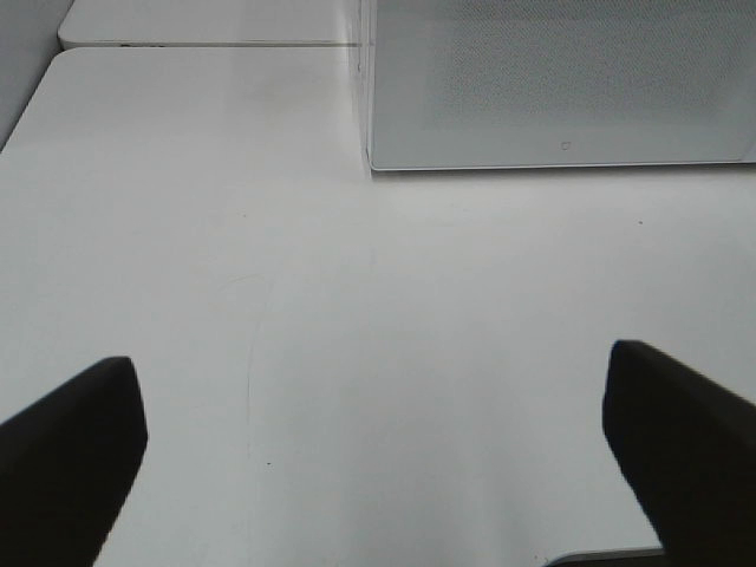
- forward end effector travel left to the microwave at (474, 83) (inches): 15.6
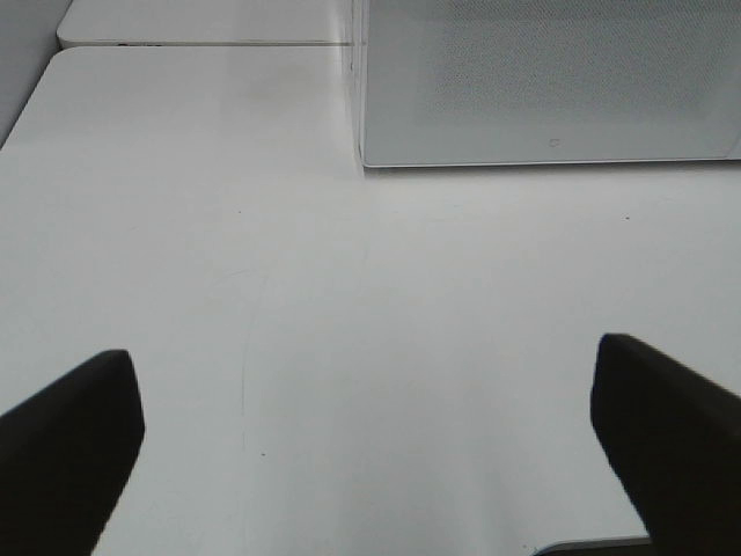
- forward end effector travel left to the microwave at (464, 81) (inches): 15.6
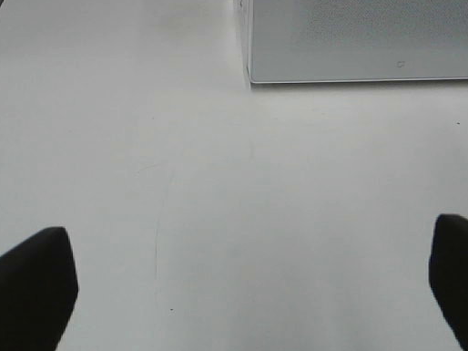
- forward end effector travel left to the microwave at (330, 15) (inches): 15.6
